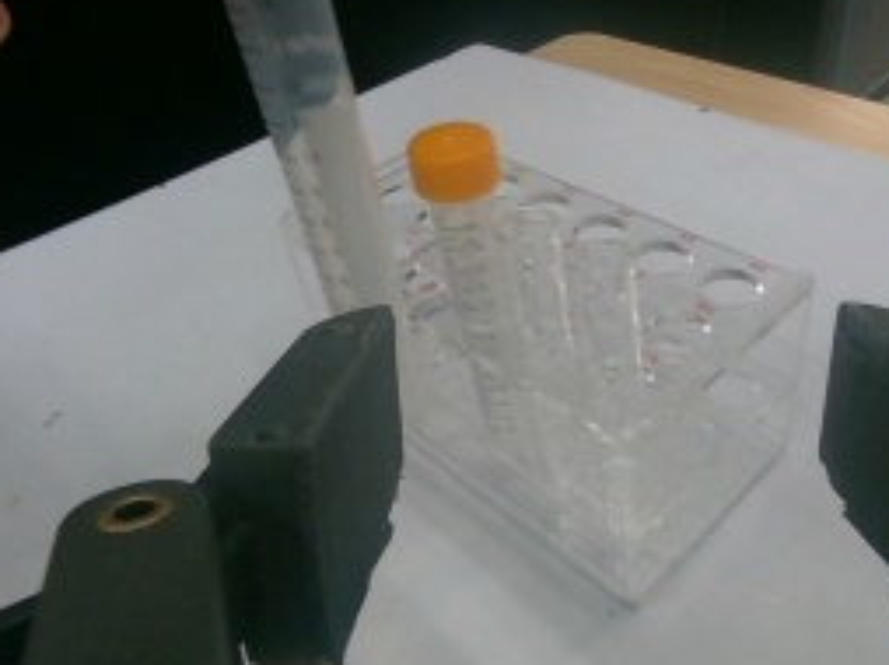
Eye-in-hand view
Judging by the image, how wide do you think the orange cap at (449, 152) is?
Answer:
19 mm
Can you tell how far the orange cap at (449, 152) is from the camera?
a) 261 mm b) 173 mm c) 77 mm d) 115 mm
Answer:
b) 173 mm
